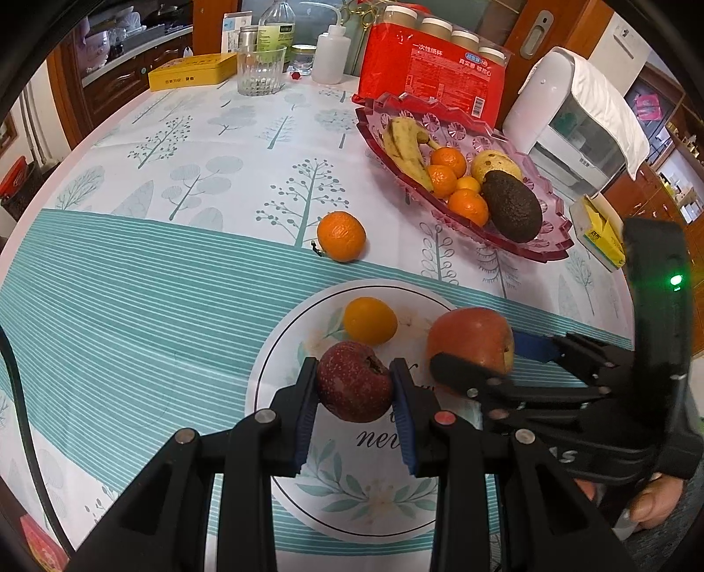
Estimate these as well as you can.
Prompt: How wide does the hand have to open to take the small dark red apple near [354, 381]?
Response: 3.0 cm

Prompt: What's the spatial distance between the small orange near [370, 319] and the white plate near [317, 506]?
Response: 13.3 cm

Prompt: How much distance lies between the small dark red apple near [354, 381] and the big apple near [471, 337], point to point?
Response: 9.2 cm

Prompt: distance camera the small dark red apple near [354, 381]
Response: 9.9 cm

